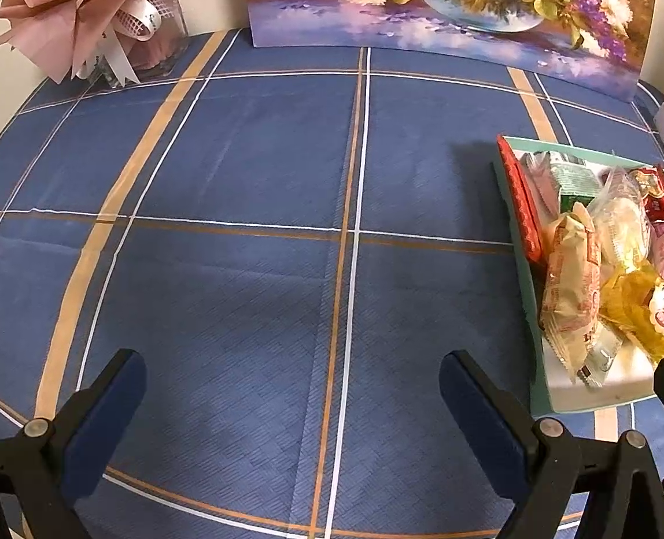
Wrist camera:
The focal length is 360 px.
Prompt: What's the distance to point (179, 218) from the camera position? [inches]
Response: Around 11.0 inches.

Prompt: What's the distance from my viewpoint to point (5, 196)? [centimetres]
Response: Around 31.3 centimetres.

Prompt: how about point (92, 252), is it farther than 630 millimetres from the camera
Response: No.

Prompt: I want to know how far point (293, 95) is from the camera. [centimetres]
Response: Around 35.1 centimetres.

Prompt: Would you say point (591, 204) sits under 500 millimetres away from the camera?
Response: Yes.

